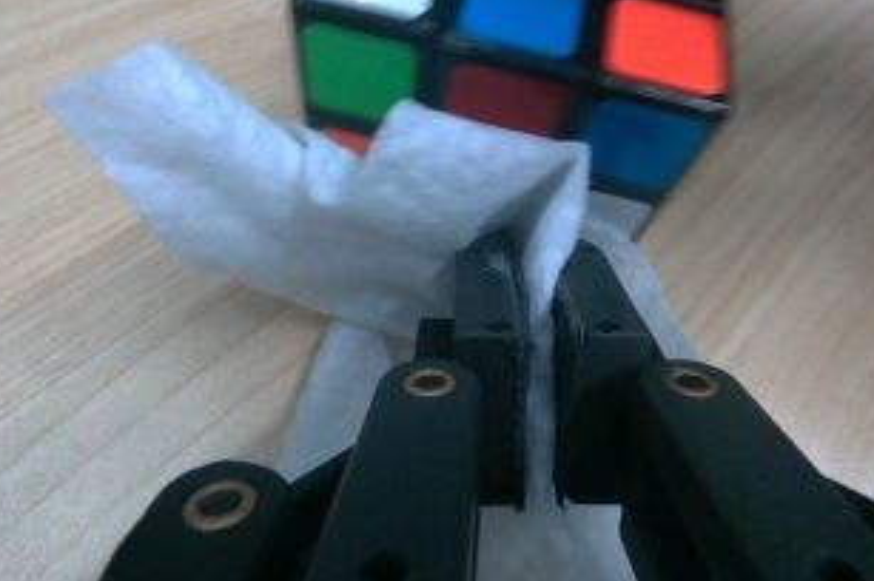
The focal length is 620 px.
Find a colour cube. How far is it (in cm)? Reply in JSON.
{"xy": [459, 15], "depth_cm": 7.8}
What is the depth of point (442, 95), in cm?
7.9
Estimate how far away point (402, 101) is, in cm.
8.1
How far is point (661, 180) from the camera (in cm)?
9.0
